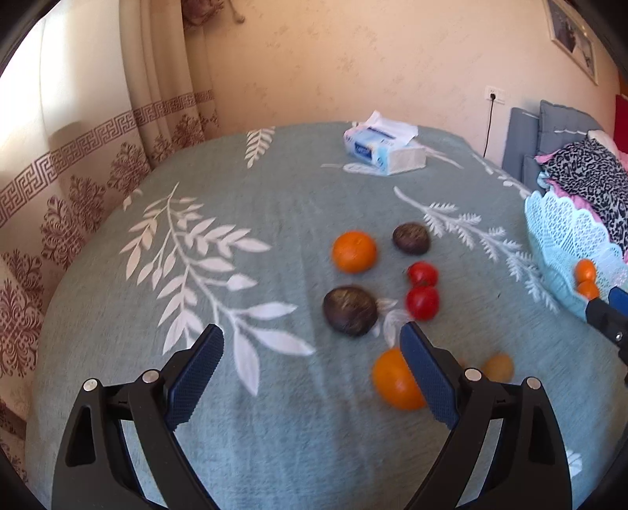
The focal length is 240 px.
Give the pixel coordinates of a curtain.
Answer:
[79,165]

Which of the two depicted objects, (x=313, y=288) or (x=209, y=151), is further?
(x=209, y=151)

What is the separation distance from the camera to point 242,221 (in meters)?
0.286

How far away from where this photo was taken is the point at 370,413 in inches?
5.08

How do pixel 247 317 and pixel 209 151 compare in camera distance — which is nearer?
pixel 247 317

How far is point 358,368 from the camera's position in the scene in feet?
0.510

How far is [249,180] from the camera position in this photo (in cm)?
36.3

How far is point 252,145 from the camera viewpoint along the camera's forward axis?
0.464 meters

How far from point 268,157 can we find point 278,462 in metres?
0.455

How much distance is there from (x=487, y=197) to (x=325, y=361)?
1.154ft

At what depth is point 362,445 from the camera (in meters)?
0.113

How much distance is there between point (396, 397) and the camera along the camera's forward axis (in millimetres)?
119

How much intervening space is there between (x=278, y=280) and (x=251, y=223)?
9.8 cm

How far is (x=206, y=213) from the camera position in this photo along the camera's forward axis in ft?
0.999

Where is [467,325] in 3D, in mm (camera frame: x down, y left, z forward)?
(56, -131, 167)

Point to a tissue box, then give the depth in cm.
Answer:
[385,147], 33.0 cm

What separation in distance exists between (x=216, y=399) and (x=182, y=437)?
0.136 feet

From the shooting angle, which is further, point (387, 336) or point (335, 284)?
point (335, 284)

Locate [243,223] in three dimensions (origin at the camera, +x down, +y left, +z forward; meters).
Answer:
(-0.043, 0.082, 0.283)
